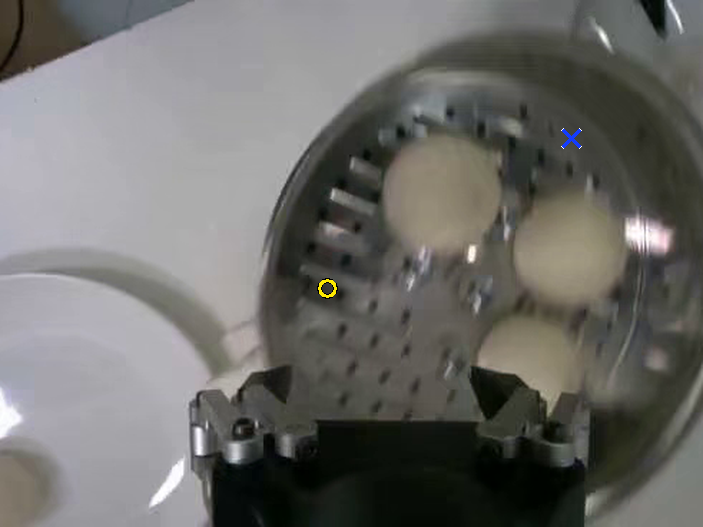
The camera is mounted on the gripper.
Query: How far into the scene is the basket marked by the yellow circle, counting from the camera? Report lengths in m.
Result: 0.316m.
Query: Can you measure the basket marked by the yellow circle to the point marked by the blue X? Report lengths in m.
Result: 0.202m.
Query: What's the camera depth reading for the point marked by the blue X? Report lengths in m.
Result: 0.327m.
